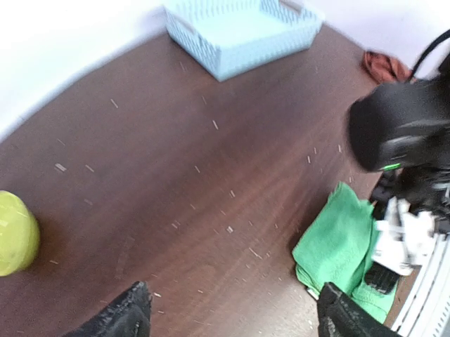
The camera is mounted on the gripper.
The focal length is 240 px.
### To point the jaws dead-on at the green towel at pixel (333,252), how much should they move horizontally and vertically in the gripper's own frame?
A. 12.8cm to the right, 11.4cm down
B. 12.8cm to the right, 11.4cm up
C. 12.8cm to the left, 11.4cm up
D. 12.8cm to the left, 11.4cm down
A

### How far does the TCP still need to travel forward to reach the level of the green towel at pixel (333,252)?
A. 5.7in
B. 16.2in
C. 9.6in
A

